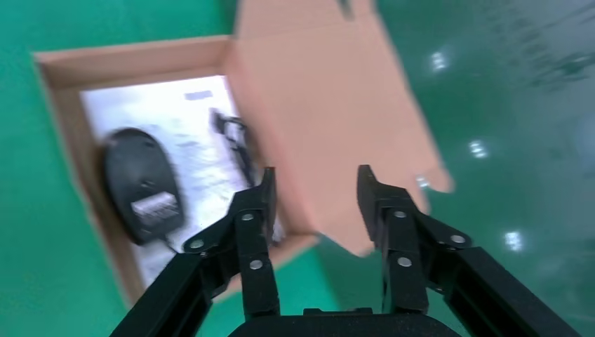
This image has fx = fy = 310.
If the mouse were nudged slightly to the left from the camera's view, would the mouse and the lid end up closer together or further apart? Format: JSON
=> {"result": "further apart"}
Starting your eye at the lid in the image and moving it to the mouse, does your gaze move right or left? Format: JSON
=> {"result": "left"}
